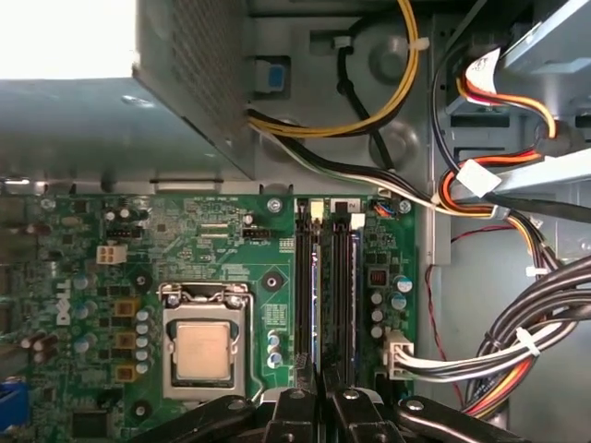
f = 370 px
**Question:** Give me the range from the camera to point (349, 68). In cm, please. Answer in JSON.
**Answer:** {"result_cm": 21.6}

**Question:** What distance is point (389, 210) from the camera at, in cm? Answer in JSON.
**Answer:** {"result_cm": 20.3}

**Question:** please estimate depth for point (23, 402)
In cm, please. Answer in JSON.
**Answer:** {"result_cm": 20.7}

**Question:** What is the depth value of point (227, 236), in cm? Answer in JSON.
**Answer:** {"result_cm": 20.7}

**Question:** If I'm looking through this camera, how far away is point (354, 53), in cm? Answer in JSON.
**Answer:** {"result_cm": 21.6}

